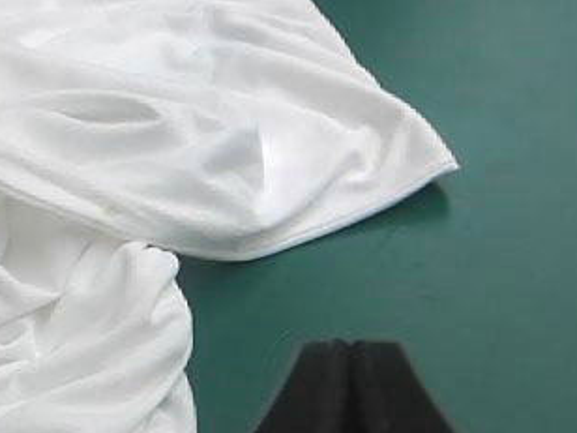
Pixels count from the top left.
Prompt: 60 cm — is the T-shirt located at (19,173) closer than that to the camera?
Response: yes

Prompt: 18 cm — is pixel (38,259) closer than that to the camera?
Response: no

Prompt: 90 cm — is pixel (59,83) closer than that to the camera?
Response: yes

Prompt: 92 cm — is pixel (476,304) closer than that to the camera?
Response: yes

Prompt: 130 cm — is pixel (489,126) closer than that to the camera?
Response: yes

